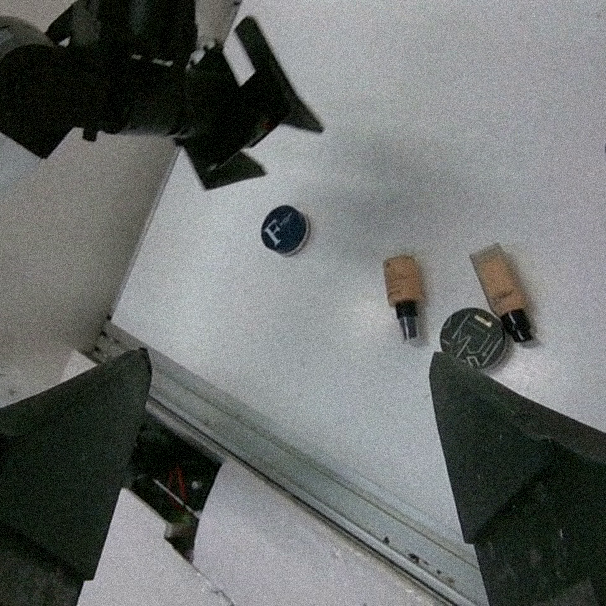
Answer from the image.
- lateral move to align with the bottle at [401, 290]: Right: 10.6 centimetres
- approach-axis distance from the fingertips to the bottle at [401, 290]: 26.7 centimetres
